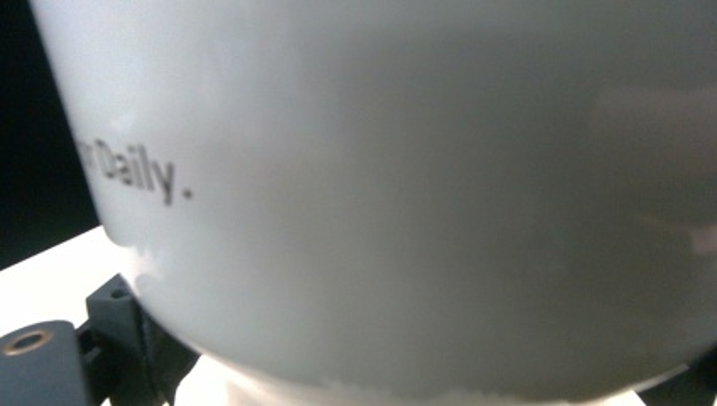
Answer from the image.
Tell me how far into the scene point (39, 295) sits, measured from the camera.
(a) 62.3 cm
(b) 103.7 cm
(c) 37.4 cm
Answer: (c)
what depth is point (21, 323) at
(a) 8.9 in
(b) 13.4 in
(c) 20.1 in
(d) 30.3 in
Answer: (b)
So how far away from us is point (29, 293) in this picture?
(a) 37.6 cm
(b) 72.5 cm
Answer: (a)
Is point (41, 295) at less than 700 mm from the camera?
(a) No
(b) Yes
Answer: (b)
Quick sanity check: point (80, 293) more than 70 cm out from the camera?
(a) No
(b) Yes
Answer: (a)
